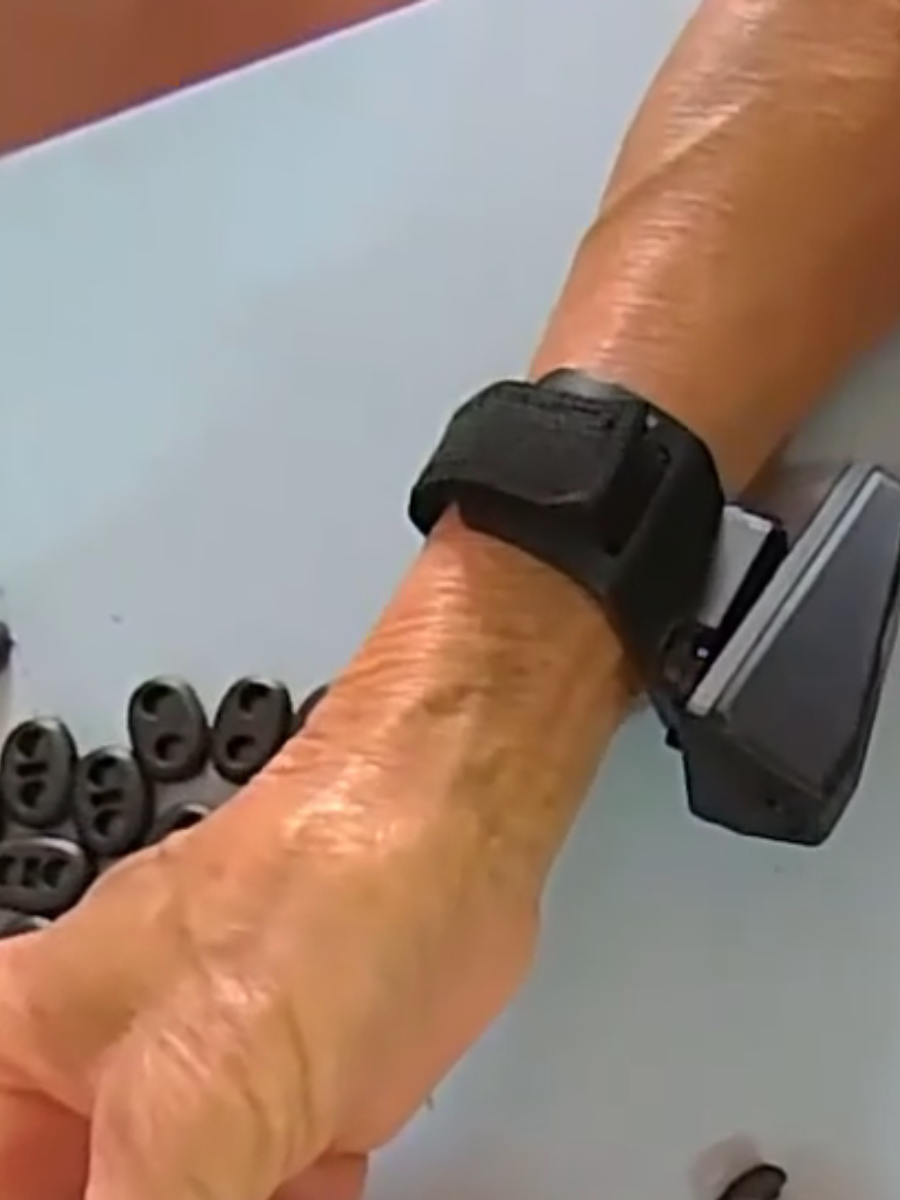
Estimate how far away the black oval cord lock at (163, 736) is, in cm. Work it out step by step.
Opposite edges: (168, 677), (168, 782)
True size ≈ 2.1 cm
Apparent size = 782 - 677 = 105 px
Focal length ≈ 1410 px
Depth = focal length * true size / apparent size = 1410 * 2.1 / 105 = 28.2 cm
